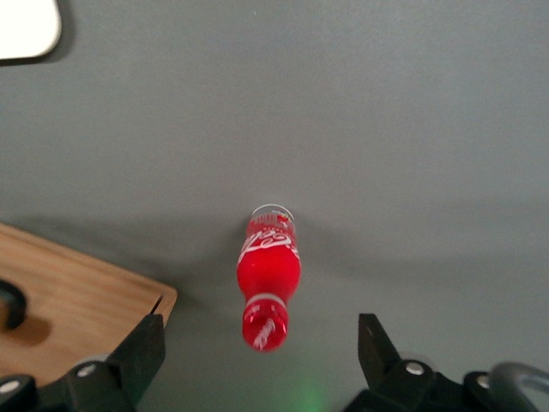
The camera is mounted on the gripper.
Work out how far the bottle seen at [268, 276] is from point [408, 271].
The distance of the bottle seen at [268, 276] from point [408, 271] is about 22 centimeters.
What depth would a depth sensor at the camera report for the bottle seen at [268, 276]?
The bottle seen at [268, 276] sits 24 centimeters from the camera.
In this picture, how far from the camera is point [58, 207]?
Measured from the camera, point [58, 207] is 36 centimeters away.
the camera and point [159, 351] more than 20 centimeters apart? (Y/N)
N
